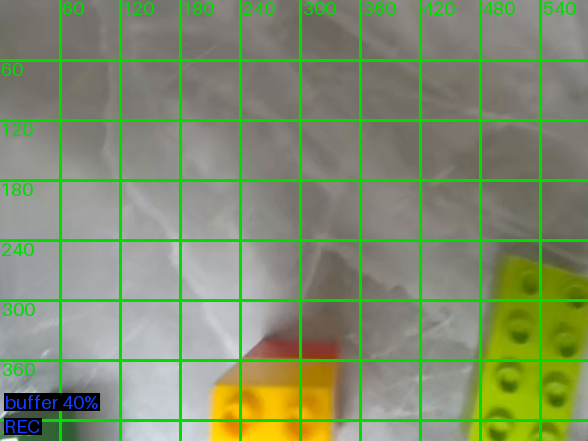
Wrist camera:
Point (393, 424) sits 221 mm from the camera.
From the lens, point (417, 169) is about 224 mm away.
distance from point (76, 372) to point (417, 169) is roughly 157 mm
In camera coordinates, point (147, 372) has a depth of 232 mm.
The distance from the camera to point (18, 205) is 241 mm.
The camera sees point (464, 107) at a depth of 223 mm.
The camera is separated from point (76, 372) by 235 mm.
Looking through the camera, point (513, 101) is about 221 mm away.
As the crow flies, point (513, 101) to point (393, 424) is 127 mm.
